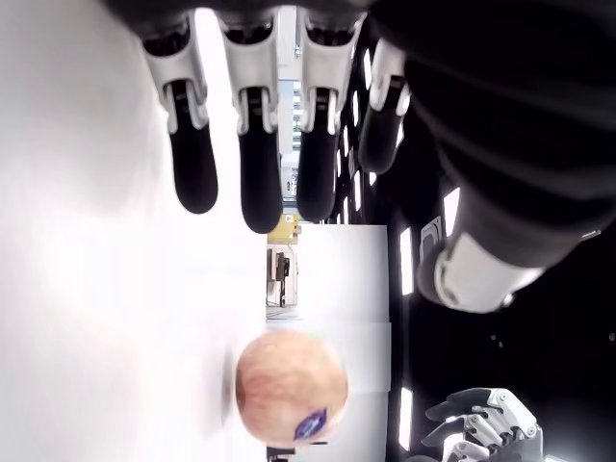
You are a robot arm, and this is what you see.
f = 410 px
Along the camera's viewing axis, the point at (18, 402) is 4.9 cm out.
